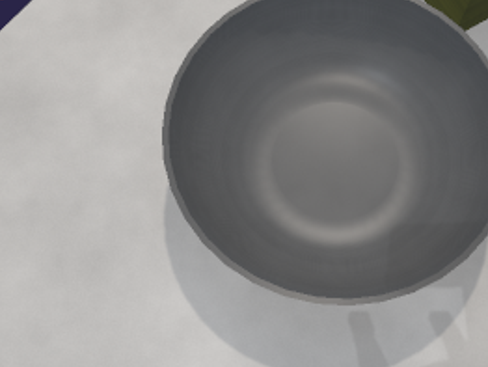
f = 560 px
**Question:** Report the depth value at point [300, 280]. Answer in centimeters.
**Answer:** 25.7 cm.

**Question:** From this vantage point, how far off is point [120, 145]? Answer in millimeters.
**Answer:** 315 mm.

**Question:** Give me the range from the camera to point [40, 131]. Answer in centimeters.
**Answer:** 32.1 cm.

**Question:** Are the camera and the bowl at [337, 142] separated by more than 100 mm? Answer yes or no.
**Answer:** Yes.

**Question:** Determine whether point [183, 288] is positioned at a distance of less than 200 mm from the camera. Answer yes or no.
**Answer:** No.

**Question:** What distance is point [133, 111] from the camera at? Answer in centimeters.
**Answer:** 32.2 cm.

